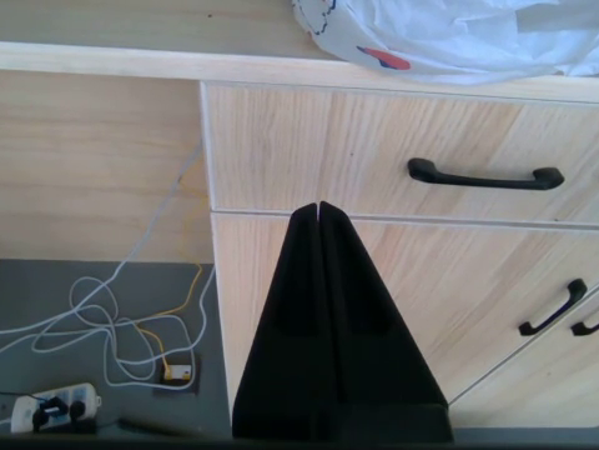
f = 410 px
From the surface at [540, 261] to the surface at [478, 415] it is 588 mm.
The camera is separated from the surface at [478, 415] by 859 mm.
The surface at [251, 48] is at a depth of 253 mm.
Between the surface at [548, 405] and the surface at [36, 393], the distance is 1126 mm.
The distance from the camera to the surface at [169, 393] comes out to 985 mm.
